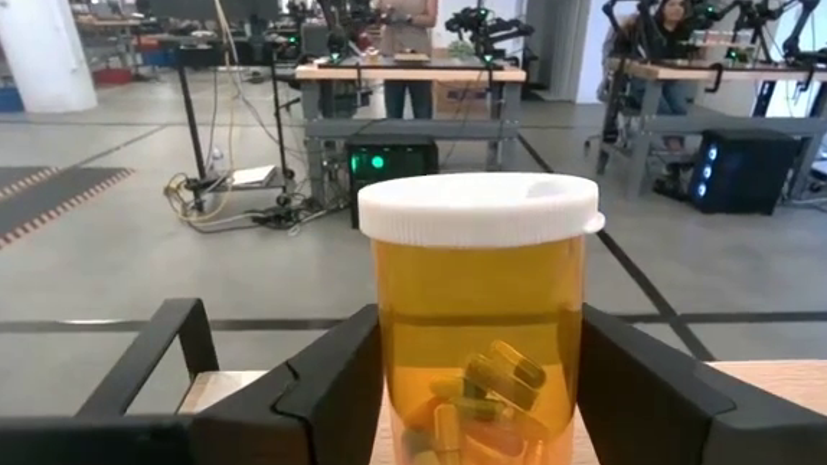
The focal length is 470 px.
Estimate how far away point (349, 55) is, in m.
2.793
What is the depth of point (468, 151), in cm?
353.9
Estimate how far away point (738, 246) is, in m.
2.496
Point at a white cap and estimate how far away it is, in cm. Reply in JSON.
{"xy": [481, 209], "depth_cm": 7.7}
